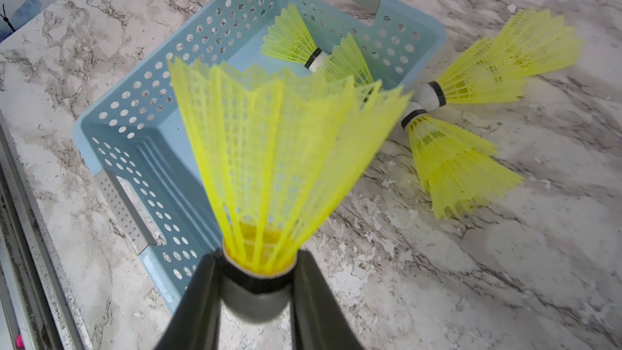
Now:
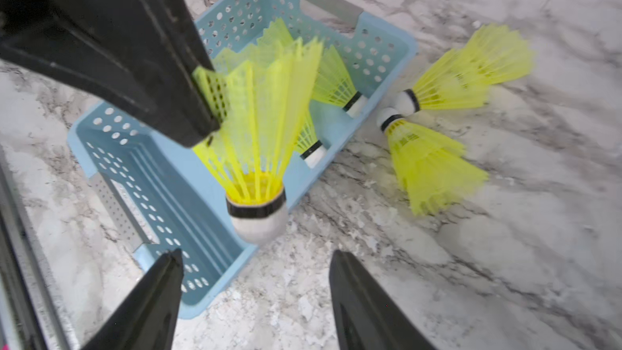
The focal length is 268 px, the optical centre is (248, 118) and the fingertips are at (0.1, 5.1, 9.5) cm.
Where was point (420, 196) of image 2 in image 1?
[444, 200]
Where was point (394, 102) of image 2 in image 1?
[417, 95]
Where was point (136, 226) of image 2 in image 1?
[141, 227]
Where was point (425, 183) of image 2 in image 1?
[451, 185]
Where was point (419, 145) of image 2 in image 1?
[445, 144]
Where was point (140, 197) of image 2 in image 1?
[147, 194]
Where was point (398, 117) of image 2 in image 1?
[421, 112]
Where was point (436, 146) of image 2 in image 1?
[464, 145]
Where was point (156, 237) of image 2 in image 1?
[163, 236]
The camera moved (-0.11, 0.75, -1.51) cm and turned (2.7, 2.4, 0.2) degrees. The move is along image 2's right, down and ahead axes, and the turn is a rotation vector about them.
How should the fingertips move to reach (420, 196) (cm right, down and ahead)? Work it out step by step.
Match in image 1: (444, 200)
Lens distortion: small
Without the rotation = (444, 200) rotated by (-2.7, -2.4, -0.2) degrees = (430, 211)
Parallax in y = 211 - 196 = 15 px
Pixels from centre = 211 - 118 = 93 px
Depth = (focal length * move down - pixels from centre * move ahead) / parallax = (268 * 0.75 - 93 * (-1.51)) / 15 = (201 - (-140.43)) / 15 = 341.43 / 15 = 22.8 cm
Right of the camera ≈ 14.6 cm
Down from the camera ≈ 6.2 cm
From the fingertips = (right, down, depth) - fingertips = (14.6, 6.2, 22.8) - (0.1, 5.1, 9.5) = (14.5, 1.1, 13.3) cm
Between the fingers? no
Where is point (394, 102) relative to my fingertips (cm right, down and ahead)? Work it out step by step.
Match in image 1: (417, 95)
Lens distortion: small
Without the rotation = (417, 95) rotated by (-2.7, -2.4, -0.2) degrees = (401, 108)
Parallax in x = 401 - 394 = 7 px, too small to triangulate
Estimated depth ≈ 29.4 cm
Right of the camera ≈ 16.0 cm
Down from the camera ≈ -1.6 cm
From the fingertips = (right, down, depth) - fingertips = (16.0, -1.6, 29.4) - (0.1, 5.1, 9.5) = (15.9, -6.7, 19.9) cm
Between the fingers? no
